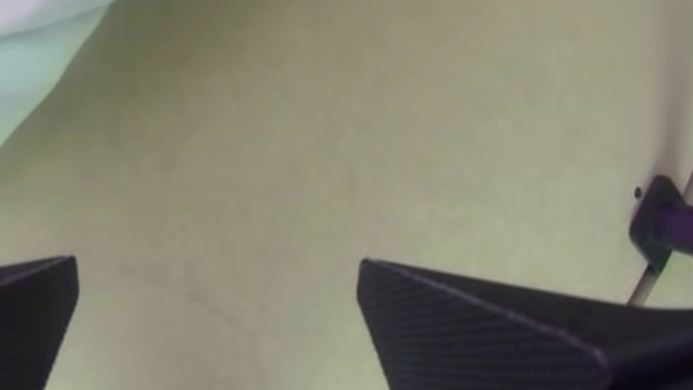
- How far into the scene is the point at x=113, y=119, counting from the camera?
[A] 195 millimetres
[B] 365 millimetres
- A
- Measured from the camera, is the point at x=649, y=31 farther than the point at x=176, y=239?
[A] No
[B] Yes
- B
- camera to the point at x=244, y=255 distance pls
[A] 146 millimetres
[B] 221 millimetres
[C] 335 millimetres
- B
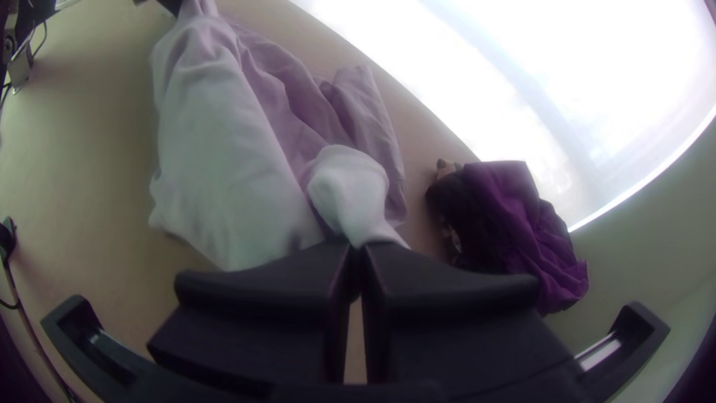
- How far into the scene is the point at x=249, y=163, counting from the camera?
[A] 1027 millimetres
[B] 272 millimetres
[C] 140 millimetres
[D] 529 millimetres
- C
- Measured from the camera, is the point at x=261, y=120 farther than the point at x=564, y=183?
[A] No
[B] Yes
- A
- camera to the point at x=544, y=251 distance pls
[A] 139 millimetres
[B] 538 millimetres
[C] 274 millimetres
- C
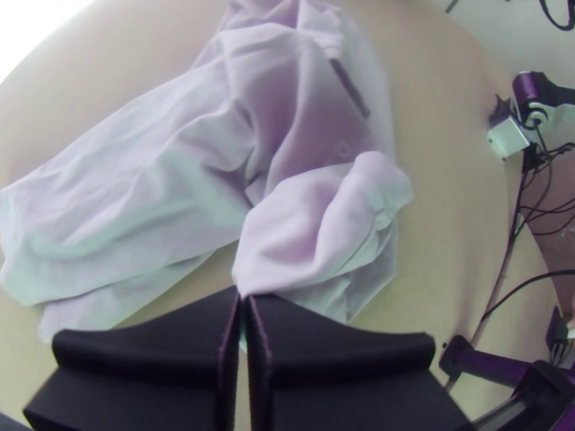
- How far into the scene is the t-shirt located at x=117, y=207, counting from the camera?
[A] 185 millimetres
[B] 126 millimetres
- A
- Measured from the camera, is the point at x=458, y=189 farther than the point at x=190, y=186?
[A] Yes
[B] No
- A
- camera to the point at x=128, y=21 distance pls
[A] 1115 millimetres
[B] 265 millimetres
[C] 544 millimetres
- B
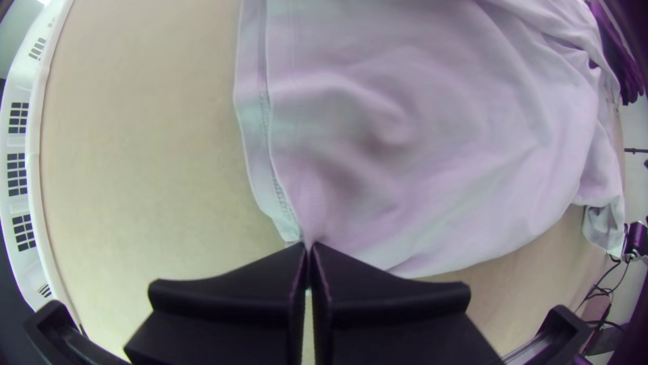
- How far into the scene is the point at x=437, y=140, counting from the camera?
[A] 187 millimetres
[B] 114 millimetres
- B
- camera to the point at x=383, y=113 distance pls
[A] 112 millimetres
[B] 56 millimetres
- A
